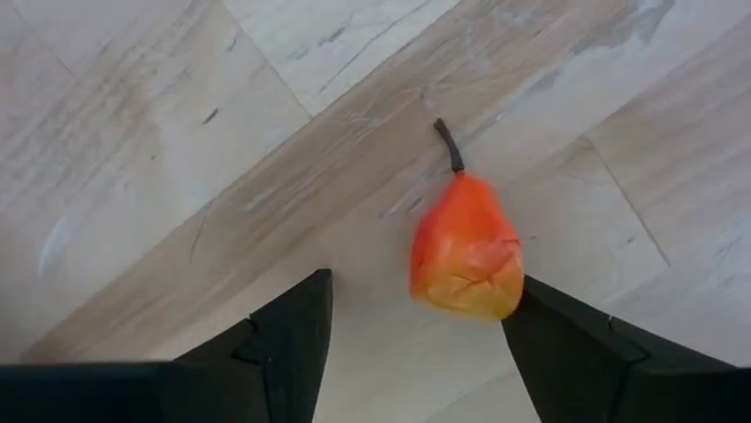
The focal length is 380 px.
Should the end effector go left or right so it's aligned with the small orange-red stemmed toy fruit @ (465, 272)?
Easy: right.
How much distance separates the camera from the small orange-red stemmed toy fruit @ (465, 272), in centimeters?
About 8.8 cm from the camera.
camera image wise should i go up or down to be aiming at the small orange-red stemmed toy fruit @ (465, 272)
In the picture, up.
